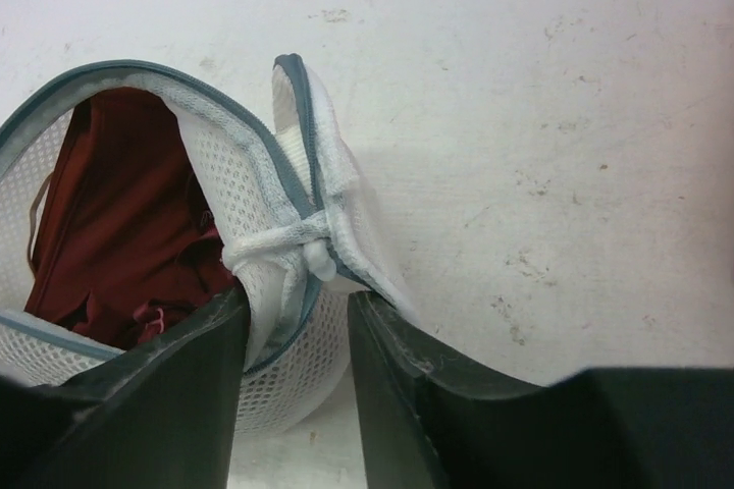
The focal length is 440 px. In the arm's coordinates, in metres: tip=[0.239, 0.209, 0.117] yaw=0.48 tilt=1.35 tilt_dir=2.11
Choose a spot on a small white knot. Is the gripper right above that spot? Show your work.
Small white knot: at (316, 251)
Going straight down, the gripper lands at: (296, 297)
Offset right in the image ~ 0.012 m
Offset up in the image ~ 0.006 m
Image right, in the arm's axes = (cos(yaw), sin(yaw)) = (cos(0.48), sin(0.48)) = (0.887, 0.462)
Image up, in the arm's axes = (-sin(yaw), cos(yaw)) = (-0.462, 0.887)
Move = offset right * image right + offset up * image up = 0.012 * (0.887, 0.462) + 0.006 * (-0.462, 0.887) = (0.008, 0.011) m
Target = tip + move = (0.239, 0.209) + (0.008, 0.011) = (0.247, 0.220) m
Distance to move = sqrt(0.008**2 + 0.011**2) = 0.014 m
Lined up (within 0.02 m)? 0.014 < 0.02, so yes
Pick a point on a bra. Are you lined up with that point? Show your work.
Bra: at (121, 203)
Going straight down, the gripper lands at: (296, 297)
Offset right in the image ~ -0.096 m
Offset up in the image ~ 0.066 m
Image right, in the arm's axes = (cos(yaw), sin(yaw)) = (cos(0.48), sin(0.48)) = (0.887, 0.462)
Image up, in the arm's axes = (-sin(yaw), cos(yaw)) = (-0.462, 0.887)
Move = offset right * image right + offset up * image up = -0.096 * (0.887, 0.462) + 0.066 * (-0.462, 0.887) = (-0.116, 0.014) m
Target = tip + move = (0.239, 0.209) + (-0.116, 0.014) = (0.123, 0.223) m
Distance to move = sqrt((-0.116)**2 + 0.014**2) = 0.117 m
Lined up (within 0.02 m)? 0.117 >= 0.02, so no
